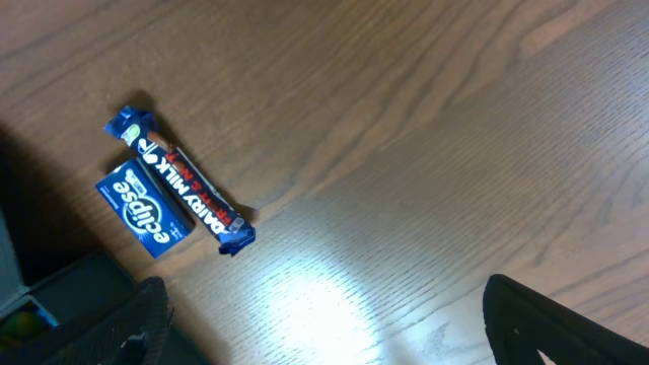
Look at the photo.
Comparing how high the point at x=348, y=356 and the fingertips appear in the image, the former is lower.
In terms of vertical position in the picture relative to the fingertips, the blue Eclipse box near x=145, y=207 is further up.
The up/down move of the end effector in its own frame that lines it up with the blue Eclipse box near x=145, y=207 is 6 cm down.
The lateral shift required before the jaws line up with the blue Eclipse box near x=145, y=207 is 14 cm to the left.
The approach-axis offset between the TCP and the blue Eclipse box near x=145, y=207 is 16 cm.
